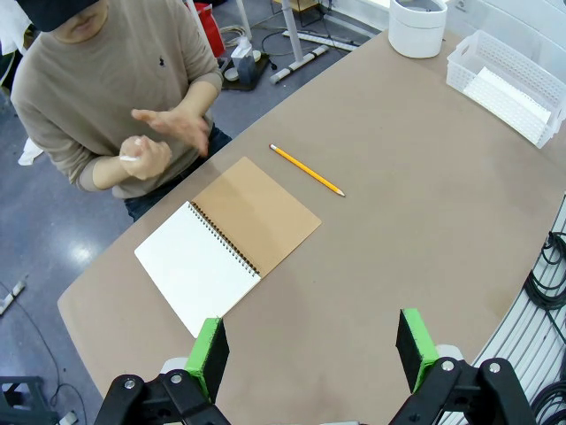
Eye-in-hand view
closest between the basket and the notebook at 228,236: notebook
the yellow pencil depth value (m): 0.597
measured depth of the paper at 488,88 (m): 0.533
